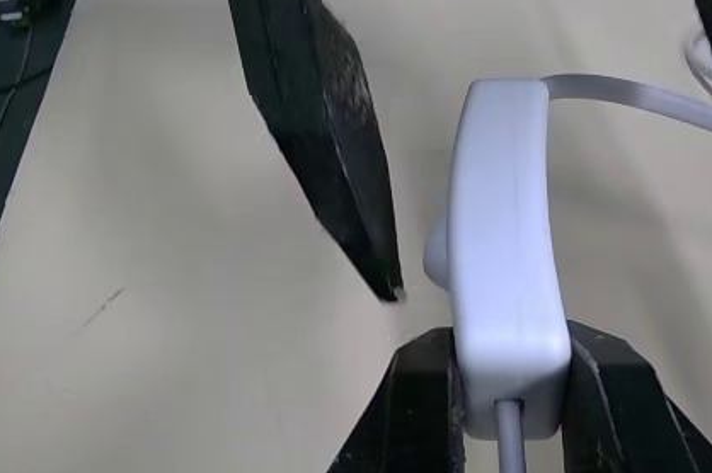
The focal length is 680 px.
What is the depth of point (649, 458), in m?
0.066
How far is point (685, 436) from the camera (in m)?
0.069
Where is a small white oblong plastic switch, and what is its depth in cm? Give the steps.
Position in the image: (503, 278)
Edge pixels: (448, 264), (551, 255)
Size in the image = √((551 - 448)² + (264 - 255)²) = 103 px
Real size ≈ 1.4 cm
Distance = focal length × real size / size in the image = 680 × 1.4 / 103 = 9.2 cm
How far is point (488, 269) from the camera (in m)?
0.090
